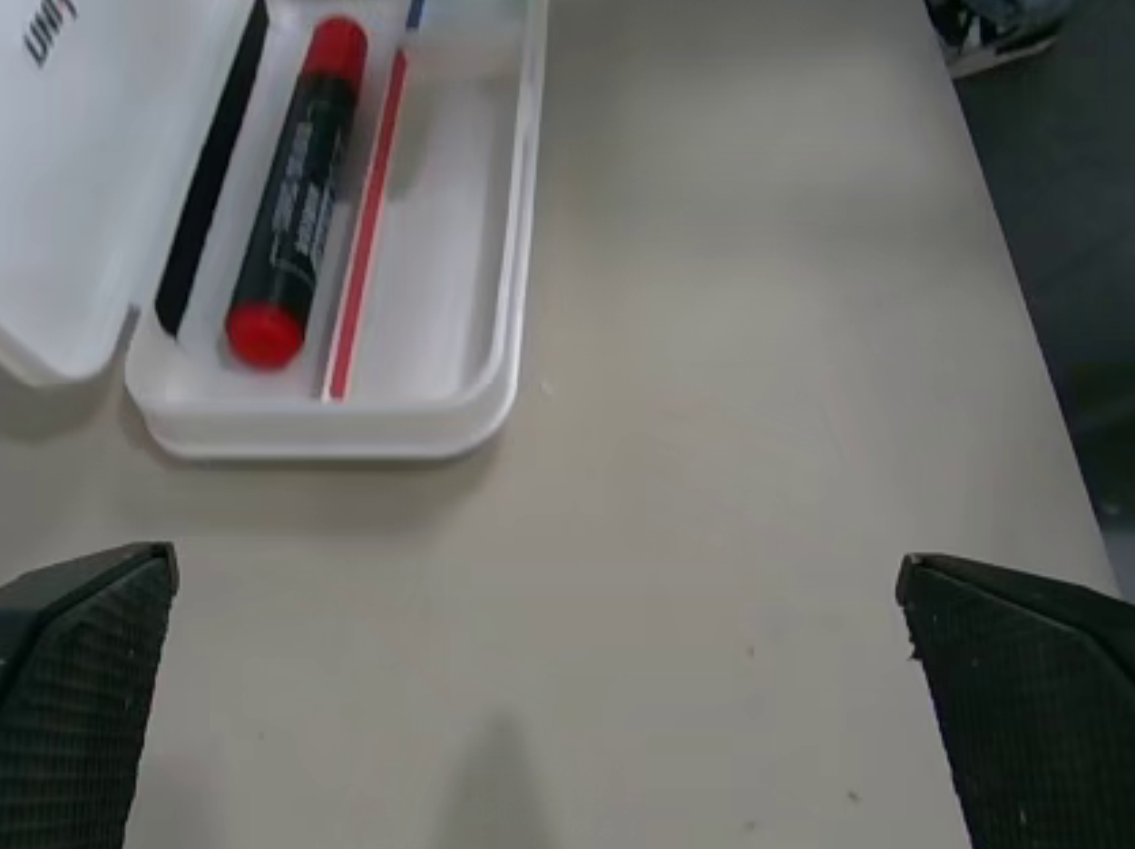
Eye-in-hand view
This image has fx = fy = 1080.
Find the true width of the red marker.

1.6cm

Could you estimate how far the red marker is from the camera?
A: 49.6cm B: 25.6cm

B

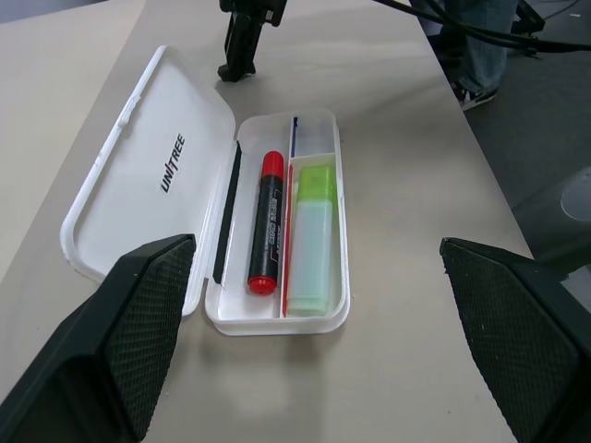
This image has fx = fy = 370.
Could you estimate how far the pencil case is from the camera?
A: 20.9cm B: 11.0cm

A

